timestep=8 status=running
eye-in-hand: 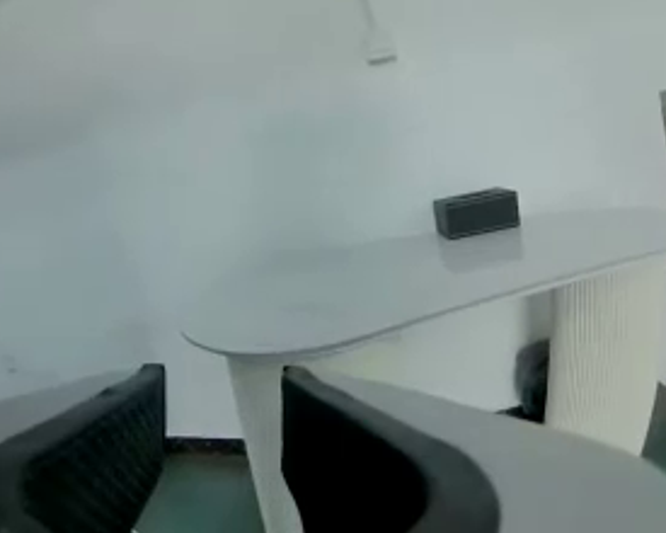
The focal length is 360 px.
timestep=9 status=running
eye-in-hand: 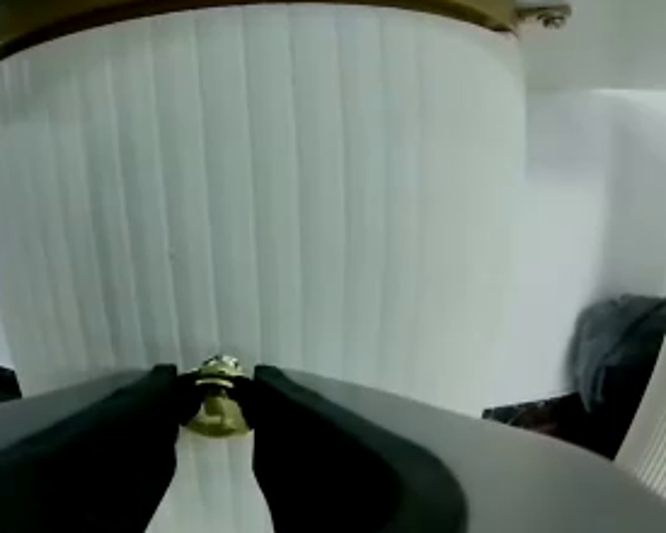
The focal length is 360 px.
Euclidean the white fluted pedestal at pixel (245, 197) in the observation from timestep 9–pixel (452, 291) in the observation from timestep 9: 8.3 centimeters.
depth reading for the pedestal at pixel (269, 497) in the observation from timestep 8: 86.4 centimeters.
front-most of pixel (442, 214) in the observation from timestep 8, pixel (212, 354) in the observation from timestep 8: Pixel (442, 214) in the observation from timestep 8.
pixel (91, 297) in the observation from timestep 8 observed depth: 115.3 centimeters.
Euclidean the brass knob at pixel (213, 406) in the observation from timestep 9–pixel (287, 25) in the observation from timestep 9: 11.6 centimeters.
